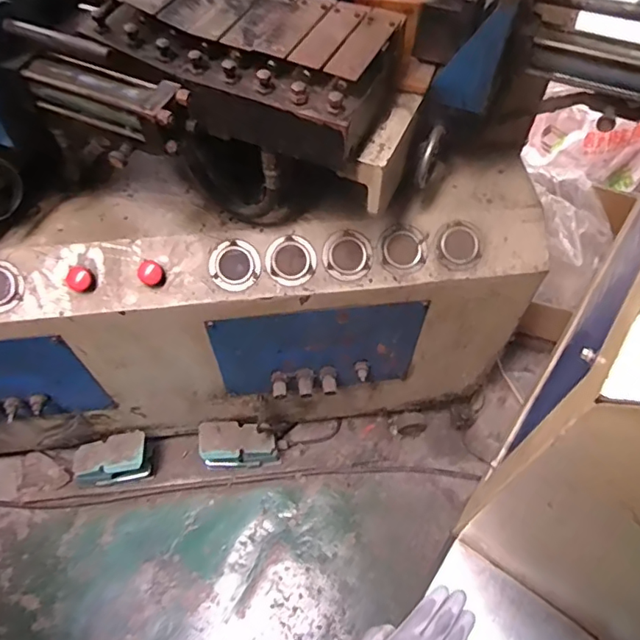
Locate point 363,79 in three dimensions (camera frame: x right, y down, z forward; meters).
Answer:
(0.057, -0.312, 0.686)

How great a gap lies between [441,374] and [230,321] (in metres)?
0.577

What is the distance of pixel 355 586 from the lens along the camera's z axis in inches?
51.80

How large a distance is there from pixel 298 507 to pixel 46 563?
2.151 ft

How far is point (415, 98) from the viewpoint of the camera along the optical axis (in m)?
0.828

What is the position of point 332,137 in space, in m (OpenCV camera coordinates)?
(0.018, -0.259, 0.748)

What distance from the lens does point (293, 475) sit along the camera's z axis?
4.737 feet

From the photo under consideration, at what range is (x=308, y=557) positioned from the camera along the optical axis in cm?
135.4

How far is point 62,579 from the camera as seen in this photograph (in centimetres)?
133.5

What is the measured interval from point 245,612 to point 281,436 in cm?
43.6

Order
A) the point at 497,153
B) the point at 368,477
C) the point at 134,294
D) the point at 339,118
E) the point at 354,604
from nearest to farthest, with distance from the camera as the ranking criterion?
the point at 339,118, the point at 134,294, the point at 497,153, the point at 354,604, the point at 368,477

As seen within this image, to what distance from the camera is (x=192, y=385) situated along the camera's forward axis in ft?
4.002

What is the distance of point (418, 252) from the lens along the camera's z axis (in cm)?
95.2

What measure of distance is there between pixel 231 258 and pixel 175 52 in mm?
330

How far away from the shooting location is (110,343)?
1.007 metres

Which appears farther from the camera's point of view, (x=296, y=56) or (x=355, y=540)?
(x=355, y=540)

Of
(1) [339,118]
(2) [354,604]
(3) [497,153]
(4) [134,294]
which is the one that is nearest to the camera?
(1) [339,118]

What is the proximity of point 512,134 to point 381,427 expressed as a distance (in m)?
0.866

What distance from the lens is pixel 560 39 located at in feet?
2.482

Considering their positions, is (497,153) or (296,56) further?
(497,153)

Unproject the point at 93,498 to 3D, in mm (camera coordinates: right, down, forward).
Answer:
(-606, 478, 1415)

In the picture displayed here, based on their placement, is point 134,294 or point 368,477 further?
point 368,477

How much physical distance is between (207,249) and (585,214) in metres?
1.149
